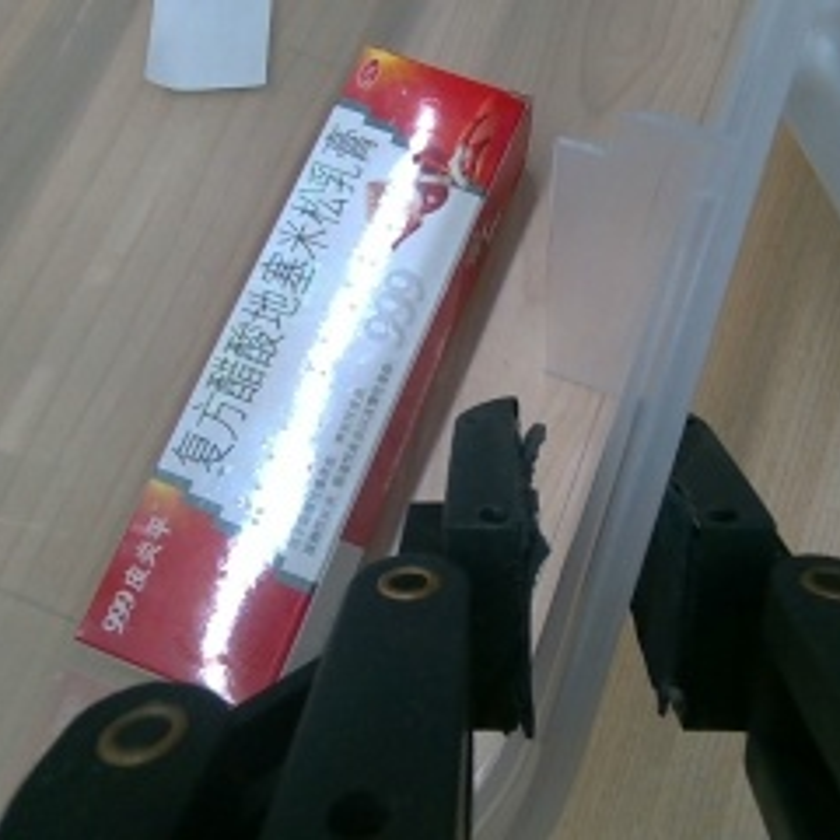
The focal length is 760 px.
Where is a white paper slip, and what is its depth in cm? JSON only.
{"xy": [201, 61], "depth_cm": 20.0}
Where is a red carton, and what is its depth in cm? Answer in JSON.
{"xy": [288, 442], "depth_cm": 14.8}
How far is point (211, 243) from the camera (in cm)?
19.0
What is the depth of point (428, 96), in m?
0.167
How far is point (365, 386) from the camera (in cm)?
15.1
